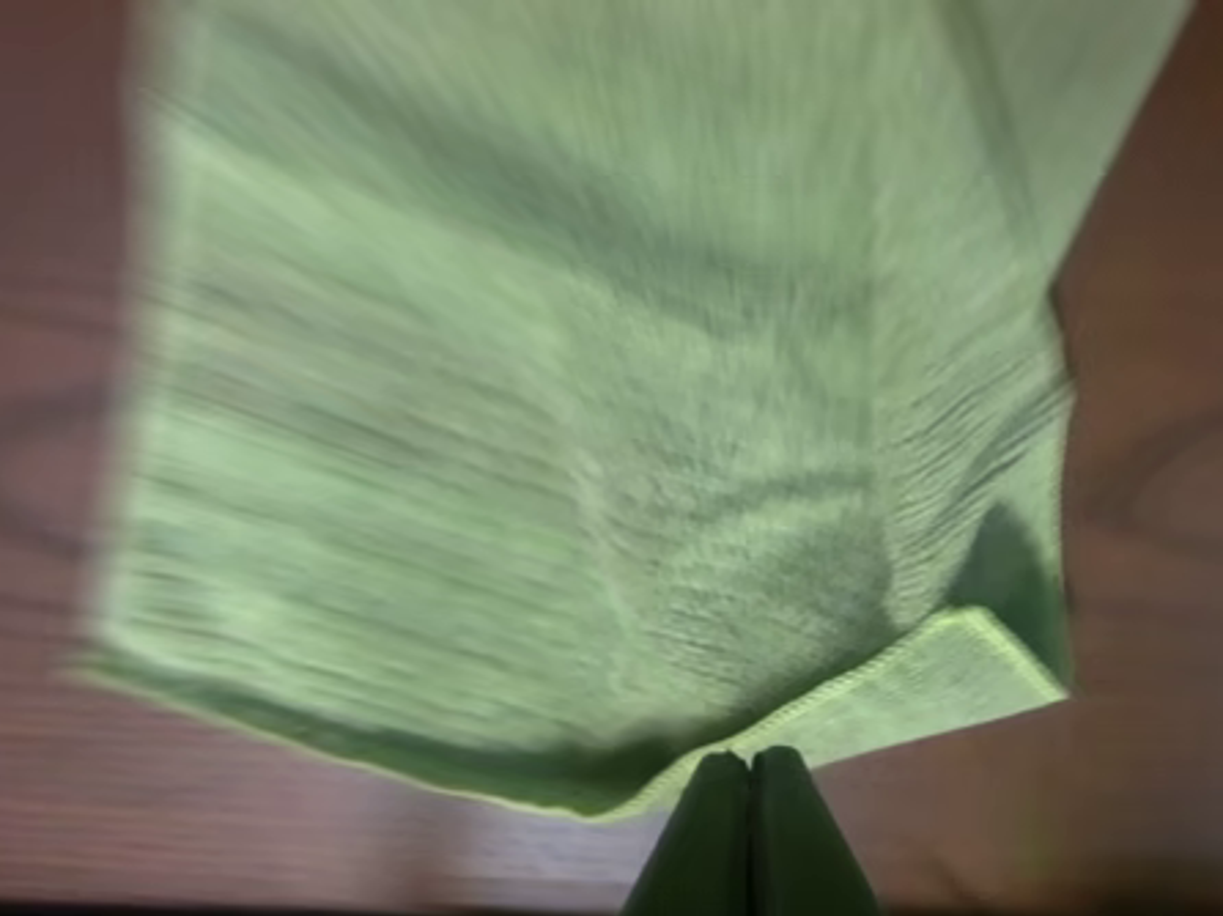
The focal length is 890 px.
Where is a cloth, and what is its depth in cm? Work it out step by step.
Position in the image: (582, 412)
Endpoints: (130, 410), (1068, 410)
Apparent span = 1068 - 130 = 938 px
Real span ≈ 26.8 cm
Depth = focal length * real span / apparent span = 890 * 26.8 / 938 = 25.4 cm
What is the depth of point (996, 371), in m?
0.248
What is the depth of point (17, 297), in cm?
24.2
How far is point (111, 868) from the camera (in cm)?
31.3
